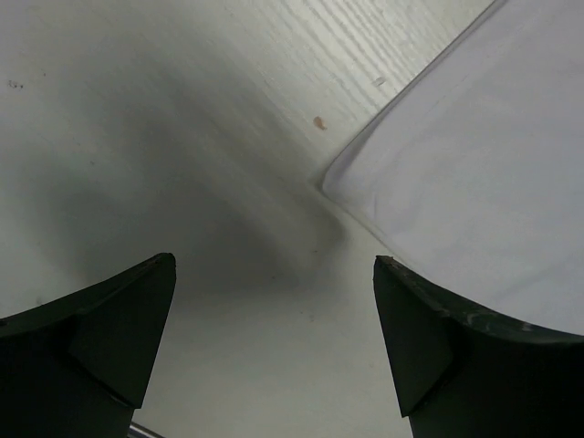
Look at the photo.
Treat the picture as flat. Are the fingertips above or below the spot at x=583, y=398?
above
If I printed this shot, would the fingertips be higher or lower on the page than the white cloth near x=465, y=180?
lower
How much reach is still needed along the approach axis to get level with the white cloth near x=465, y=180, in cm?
~3.9 centimetres
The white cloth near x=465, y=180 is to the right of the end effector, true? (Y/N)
Y
